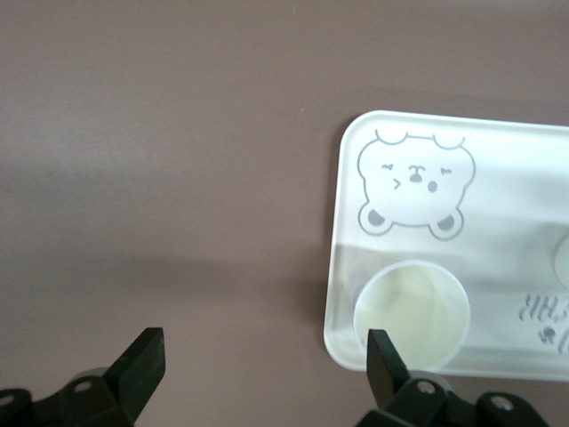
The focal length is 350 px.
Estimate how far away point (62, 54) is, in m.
0.28
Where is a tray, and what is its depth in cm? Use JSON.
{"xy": [483, 213], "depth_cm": 29.9}
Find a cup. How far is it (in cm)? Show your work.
Position in the image: (413, 300)
Endpoints: (359, 295), (467, 331)
Span in the image = sqrt((467 - 359)^2 + (331 - 295)^2) = 114 px
Actual span ≈ 9.9 cm
Distance from the camera = focal length * actual span / span in the image = 350 * 9.9 / 114 = 30.4 cm
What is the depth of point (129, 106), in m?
0.28
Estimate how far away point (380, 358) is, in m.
0.13
